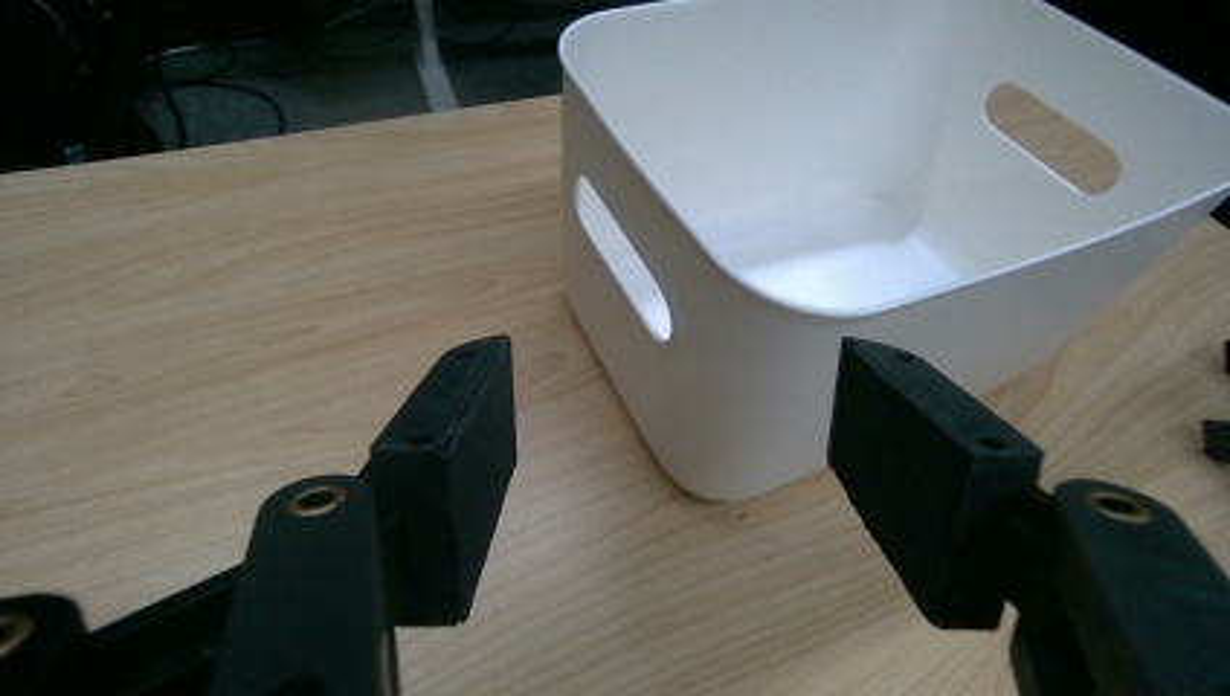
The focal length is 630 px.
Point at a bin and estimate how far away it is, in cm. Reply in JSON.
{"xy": [755, 392], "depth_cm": 20.9}
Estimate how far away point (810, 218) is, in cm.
40.8
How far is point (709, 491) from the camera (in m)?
0.28
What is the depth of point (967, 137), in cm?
36.4
